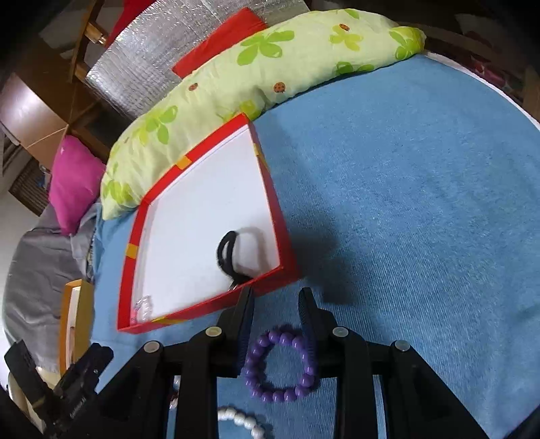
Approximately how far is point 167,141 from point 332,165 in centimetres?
30.5

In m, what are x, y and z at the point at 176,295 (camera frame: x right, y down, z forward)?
(-0.109, 0.065, 0.208)

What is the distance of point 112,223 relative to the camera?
50.0 centimetres

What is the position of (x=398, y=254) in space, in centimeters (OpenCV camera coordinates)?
(8.4, 1.1, 12.1)

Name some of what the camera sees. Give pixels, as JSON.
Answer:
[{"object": "black hair tie", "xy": [230, 257]}, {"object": "red box", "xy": [280, 216]}, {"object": "purple bracelet", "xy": [282, 365]}]

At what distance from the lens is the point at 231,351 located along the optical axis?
7.3 cm

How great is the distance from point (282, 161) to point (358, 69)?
0.723 feet

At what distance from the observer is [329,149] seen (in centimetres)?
19.5

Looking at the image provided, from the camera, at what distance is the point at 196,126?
11.81 inches

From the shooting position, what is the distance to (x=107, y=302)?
33.8 cm

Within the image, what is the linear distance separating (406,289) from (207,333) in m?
0.12

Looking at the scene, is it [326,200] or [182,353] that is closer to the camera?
[182,353]

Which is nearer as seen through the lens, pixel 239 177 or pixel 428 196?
pixel 428 196

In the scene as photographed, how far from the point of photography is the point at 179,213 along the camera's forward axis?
27.8 centimetres

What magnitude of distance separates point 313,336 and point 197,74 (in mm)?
420

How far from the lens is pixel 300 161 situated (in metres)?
0.21

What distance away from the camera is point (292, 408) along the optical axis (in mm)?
107

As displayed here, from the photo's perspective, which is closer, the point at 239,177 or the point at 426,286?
the point at 426,286
